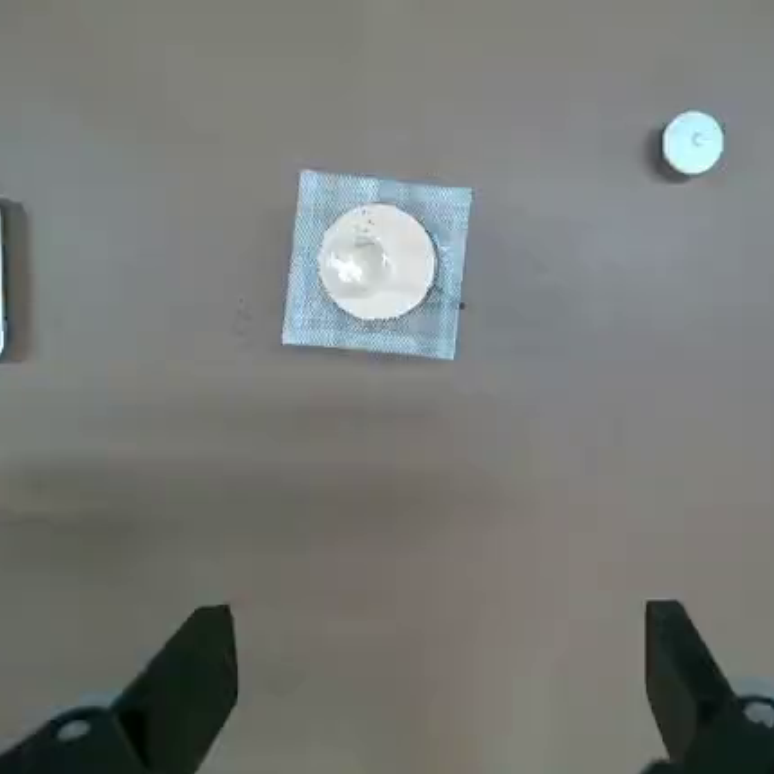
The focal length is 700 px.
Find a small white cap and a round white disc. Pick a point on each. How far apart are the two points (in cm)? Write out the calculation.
Small white cap: pixel (692, 144), depth ~ 59.6 cm
Round white disc: pixel (378, 261), depth ~ 50.1 cm
Difference across the image ~ 27.9 cm
Depth difference = 59.6 - 50.1 = 9.5 cm
Distance = sqrt(difference across the image**2 + depth difference**2) = sqrt(27.9**2 + 9.5**2) = 29.5 cm
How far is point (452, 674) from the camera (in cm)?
66.6
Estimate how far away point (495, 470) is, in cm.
64.9
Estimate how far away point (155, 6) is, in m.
0.611
